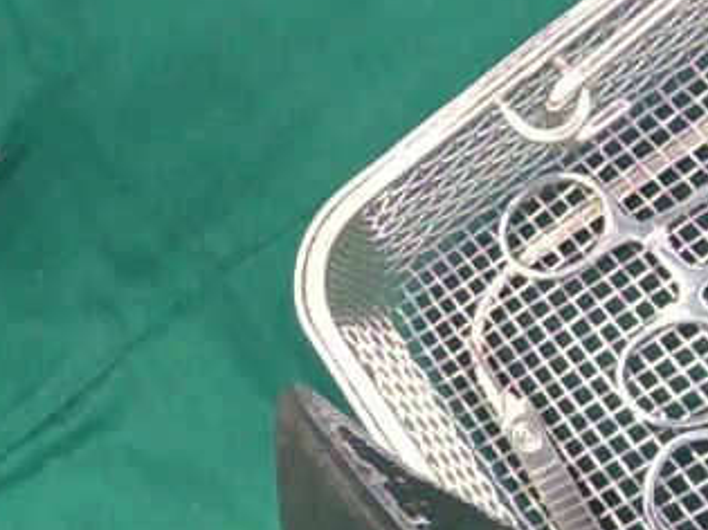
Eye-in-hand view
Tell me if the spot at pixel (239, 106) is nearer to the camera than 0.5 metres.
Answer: Yes.
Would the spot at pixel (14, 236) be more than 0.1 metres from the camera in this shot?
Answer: Yes.
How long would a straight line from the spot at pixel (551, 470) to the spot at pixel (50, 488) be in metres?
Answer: About 0.161 metres.
